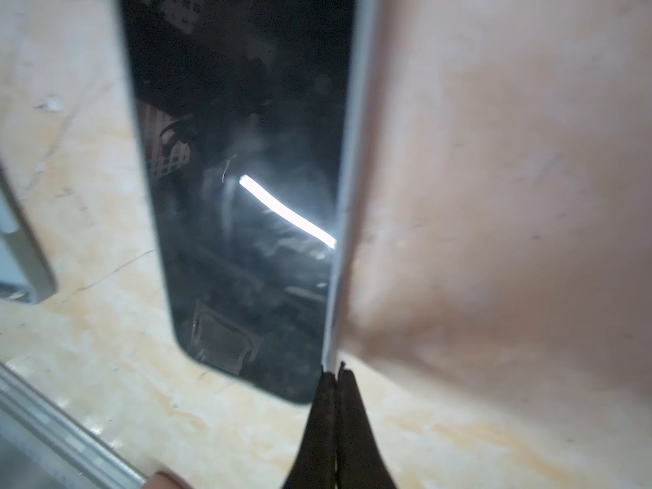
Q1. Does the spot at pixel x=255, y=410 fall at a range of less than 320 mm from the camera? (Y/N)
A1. Y

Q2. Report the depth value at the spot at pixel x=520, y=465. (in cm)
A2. 9.9 cm

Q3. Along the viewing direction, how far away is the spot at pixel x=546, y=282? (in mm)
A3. 73 mm

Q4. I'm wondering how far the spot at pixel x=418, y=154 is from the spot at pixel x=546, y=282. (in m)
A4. 0.049 m

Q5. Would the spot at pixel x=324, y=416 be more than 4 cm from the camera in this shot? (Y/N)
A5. Y

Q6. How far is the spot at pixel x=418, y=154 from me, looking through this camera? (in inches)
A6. 2.9 in

